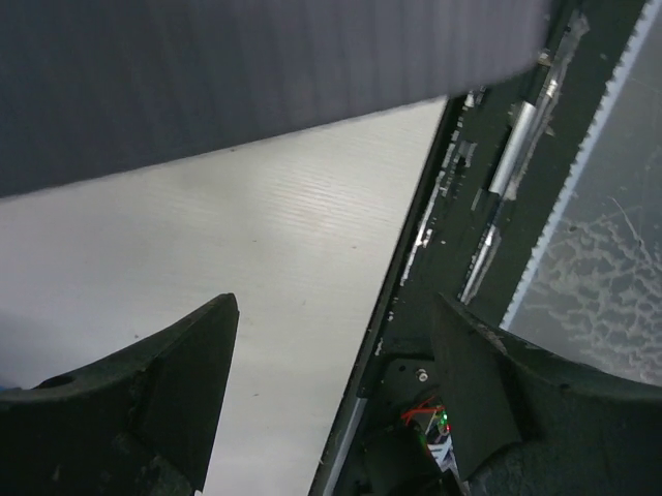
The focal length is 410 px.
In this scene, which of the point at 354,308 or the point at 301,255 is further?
the point at 354,308

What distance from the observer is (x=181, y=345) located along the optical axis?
0.311 ft

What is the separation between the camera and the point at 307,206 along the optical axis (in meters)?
0.285

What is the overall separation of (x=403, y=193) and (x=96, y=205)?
206mm

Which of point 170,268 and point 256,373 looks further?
point 256,373

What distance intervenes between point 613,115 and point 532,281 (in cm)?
15.1

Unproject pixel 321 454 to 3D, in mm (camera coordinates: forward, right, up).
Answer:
(383, -15, -198)

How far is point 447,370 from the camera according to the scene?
123mm

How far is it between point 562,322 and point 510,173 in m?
0.181

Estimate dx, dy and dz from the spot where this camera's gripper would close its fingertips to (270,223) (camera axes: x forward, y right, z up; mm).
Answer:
(133, -44, 36)

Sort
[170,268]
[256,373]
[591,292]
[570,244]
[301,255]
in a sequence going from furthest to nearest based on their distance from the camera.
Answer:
[591,292], [570,244], [256,373], [301,255], [170,268]

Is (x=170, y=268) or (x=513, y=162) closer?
(x=170, y=268)

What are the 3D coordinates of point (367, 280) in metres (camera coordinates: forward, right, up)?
(0.322, 0.024, -0.027)

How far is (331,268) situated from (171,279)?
11.5cm

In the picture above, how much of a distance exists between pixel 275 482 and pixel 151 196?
292 mm

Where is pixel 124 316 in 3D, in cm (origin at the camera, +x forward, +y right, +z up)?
(28.0, -14.9, -4.9)

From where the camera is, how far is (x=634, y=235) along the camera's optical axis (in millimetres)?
378

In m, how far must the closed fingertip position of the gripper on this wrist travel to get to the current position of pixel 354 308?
0.183

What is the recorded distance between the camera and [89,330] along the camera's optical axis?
0.277 m

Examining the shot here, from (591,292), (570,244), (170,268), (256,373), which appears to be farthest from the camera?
(591,292)

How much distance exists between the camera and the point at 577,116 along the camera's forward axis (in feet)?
1.019

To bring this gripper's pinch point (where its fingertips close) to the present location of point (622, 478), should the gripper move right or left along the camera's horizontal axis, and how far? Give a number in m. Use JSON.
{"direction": "right", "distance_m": 0.040}

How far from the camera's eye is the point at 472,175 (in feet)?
1.012

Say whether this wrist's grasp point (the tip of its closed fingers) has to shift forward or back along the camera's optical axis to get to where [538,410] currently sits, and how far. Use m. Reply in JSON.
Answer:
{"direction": "back", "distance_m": 0.081}

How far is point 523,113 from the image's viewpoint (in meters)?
0.299

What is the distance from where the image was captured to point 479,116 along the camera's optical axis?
0.292 metres

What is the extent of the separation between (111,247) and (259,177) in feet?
0.347
